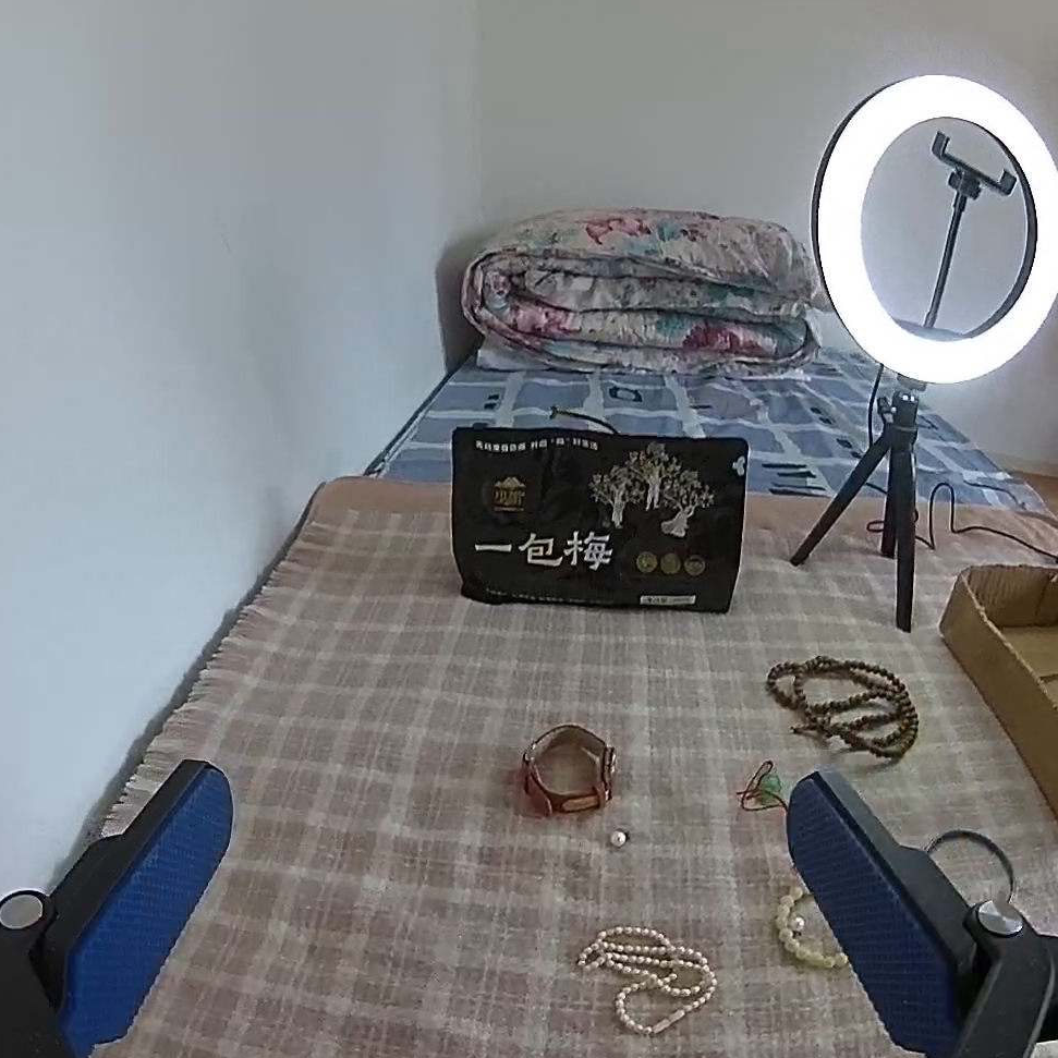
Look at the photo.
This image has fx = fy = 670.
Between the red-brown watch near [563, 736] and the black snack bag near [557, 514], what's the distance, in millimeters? Roughly 195 millimeters
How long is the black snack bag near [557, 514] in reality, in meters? Roughly 0.237 meters
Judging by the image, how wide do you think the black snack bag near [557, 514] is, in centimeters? Roughly 14.4 centimeters
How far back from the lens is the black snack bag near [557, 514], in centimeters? Roughly 54.5 centimeters
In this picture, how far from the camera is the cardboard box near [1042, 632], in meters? Roughly 0.482 meters
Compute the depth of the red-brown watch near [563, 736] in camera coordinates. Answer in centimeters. Roughly 42.4 centimeters
